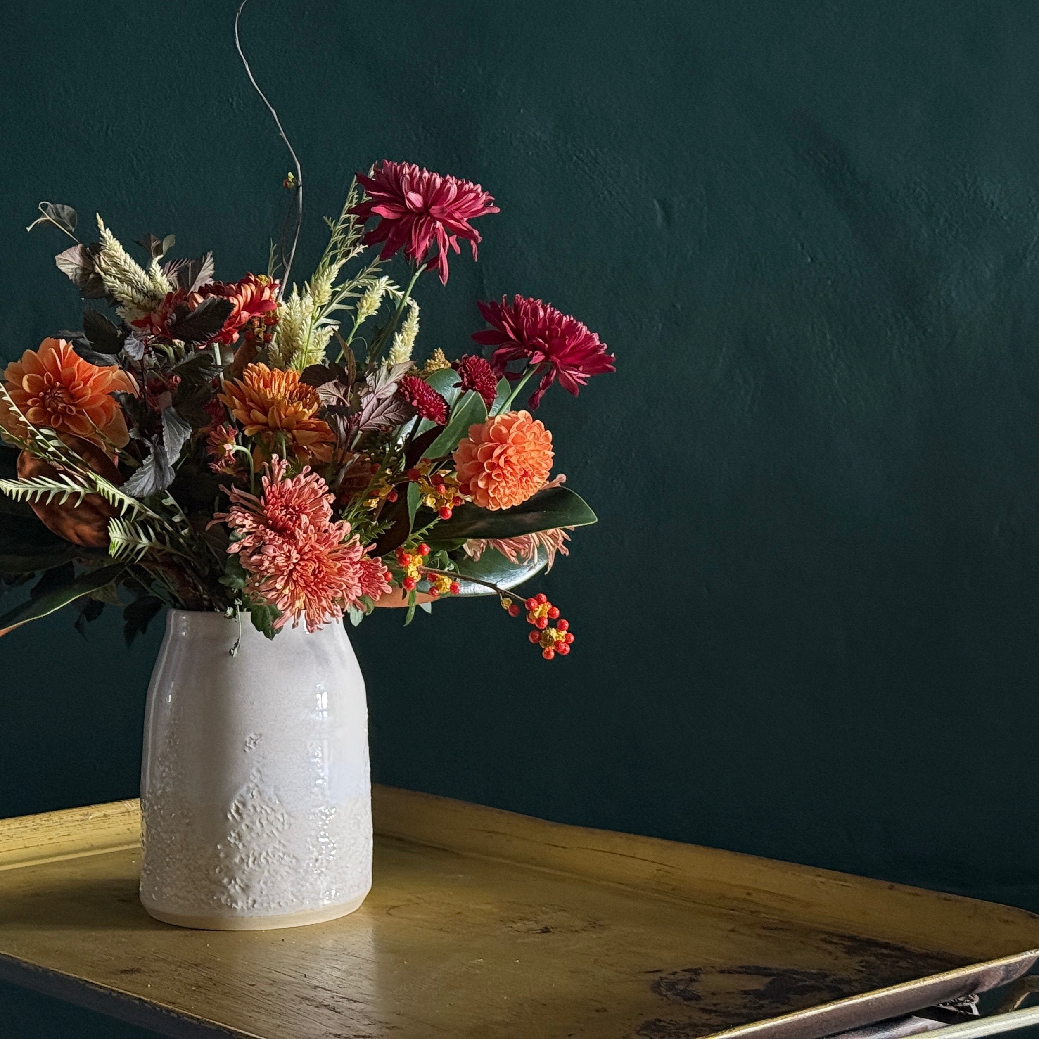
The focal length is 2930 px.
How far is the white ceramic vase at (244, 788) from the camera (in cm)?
207.5
